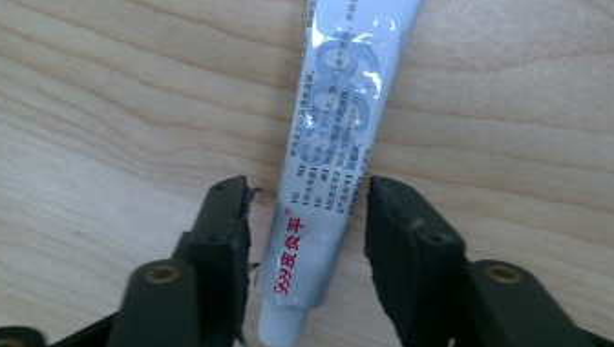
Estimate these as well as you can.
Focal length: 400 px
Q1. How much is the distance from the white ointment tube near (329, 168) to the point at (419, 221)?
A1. 2.9 centimetres.

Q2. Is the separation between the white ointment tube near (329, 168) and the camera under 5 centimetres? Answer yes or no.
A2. No.

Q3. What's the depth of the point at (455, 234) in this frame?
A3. 7.3 centimetres.

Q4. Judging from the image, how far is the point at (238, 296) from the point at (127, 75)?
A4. 7.1 centimetres.

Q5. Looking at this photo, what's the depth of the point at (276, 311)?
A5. 11.2 centimetres.

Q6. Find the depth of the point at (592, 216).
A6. 12.1 centimetres.

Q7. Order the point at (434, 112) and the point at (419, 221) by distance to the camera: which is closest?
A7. The point at (419, 221).

